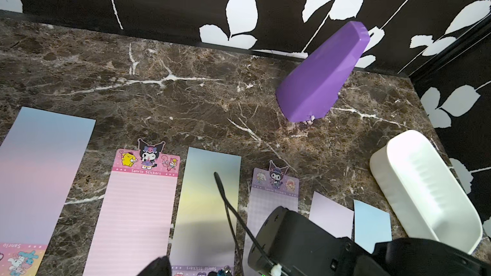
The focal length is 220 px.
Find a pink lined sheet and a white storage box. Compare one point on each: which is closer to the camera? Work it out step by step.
Pink lined sheet: at (132, 229), depth ≈ 30.6 cm
White storage box: at (435, 211), depth ≈ 52.4 cm
Depths: 30.6 < 52.4
Closer to the camera: pink lined sheet
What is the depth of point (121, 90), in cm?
38.0
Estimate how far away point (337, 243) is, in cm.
17.1
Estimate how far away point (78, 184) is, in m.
0.306
